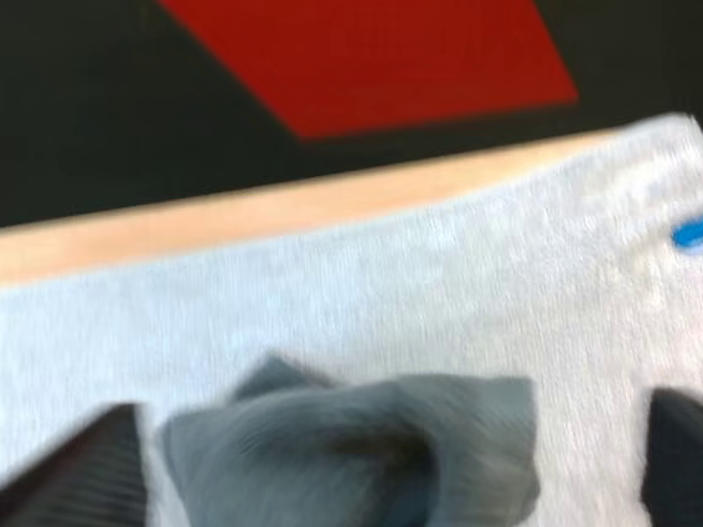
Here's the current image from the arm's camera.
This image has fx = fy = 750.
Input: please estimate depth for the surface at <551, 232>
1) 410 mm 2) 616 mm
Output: 1)
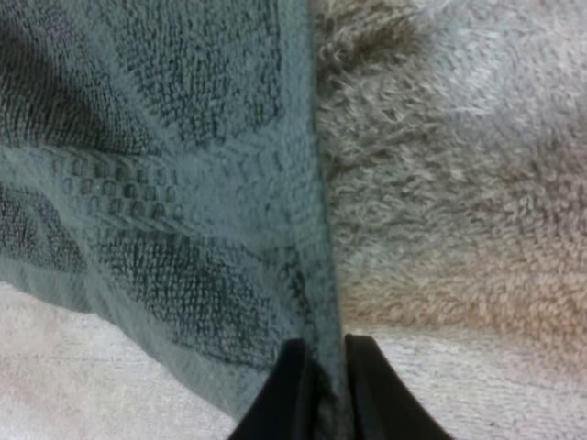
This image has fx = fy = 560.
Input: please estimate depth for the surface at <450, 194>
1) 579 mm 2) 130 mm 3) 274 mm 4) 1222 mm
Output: 2)
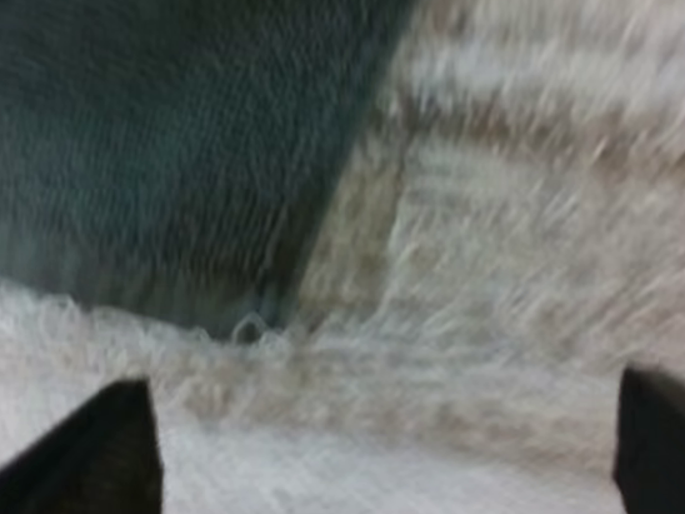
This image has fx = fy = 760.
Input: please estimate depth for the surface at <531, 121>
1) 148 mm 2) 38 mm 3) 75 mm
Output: 1)
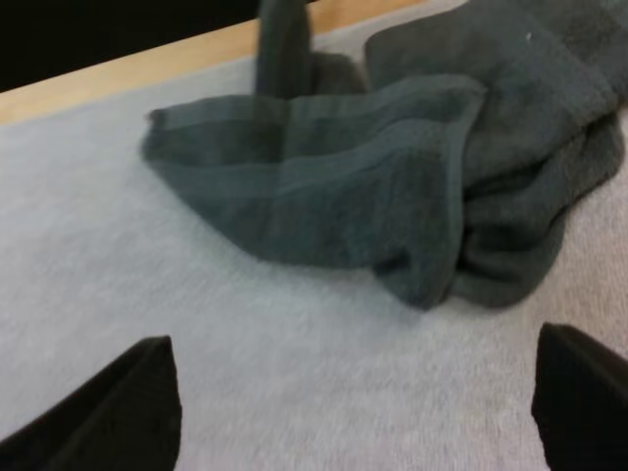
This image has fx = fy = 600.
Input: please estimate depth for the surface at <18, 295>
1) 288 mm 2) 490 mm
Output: 2)
